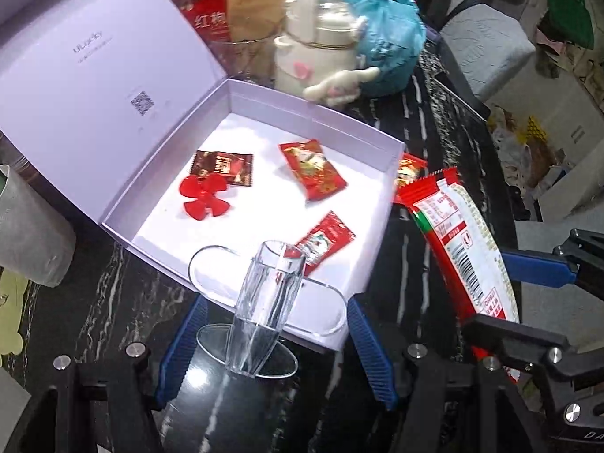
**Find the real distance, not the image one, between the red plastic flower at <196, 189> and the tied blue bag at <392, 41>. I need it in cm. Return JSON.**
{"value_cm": 30.5}

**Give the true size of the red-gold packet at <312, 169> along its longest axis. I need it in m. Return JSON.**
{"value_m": 0.065}

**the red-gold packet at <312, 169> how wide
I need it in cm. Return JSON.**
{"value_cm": 3.8}

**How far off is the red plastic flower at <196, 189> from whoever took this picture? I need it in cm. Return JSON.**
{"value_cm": 25.2}

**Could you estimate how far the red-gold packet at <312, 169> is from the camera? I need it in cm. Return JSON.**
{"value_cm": 27.5}

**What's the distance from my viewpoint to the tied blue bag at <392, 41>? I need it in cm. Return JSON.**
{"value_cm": 27.2}

